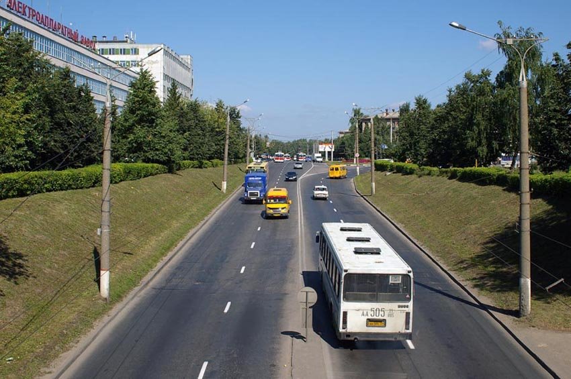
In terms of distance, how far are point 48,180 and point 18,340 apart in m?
18.6

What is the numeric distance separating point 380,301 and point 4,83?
58.6 feet

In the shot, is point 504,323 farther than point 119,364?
Yes

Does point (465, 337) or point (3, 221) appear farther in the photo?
point (3, 221)

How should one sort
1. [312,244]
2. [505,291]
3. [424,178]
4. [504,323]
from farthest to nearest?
[424,178], [312,244], [505,291], [504,323]

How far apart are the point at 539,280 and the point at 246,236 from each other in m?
20.1

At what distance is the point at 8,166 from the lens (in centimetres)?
3709

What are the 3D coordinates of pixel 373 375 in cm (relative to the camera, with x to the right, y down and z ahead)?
(242, 509, 1485)

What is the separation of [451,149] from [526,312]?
178 ft

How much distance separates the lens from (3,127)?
18094mm

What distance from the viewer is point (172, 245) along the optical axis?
33344mm

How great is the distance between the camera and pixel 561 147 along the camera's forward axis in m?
30.9

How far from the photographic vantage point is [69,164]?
4747 cm

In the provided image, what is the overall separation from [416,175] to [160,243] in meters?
41.6

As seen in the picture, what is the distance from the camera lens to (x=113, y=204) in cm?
3881

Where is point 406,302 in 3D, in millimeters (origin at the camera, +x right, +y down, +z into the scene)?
(3642, 3390, 16312)

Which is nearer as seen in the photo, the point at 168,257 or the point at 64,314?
the point at 64,314

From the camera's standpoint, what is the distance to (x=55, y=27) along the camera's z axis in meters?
75.4

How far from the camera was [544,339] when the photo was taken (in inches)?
689

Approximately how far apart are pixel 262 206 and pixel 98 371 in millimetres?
38916

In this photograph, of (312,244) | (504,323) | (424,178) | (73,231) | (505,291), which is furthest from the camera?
(424,178)

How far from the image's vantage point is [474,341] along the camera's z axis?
17.8 m

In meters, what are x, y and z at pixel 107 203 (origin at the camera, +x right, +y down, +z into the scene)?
(-7.19, 0.57, 21.91)
